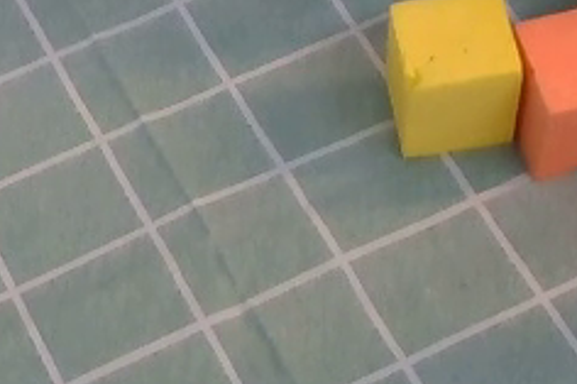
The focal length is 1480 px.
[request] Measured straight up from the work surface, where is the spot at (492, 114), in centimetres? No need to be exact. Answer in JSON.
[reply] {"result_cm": 2}
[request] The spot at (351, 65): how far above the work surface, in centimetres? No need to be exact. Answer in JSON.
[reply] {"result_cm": 0}
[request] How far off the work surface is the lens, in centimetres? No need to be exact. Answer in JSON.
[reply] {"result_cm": 39}
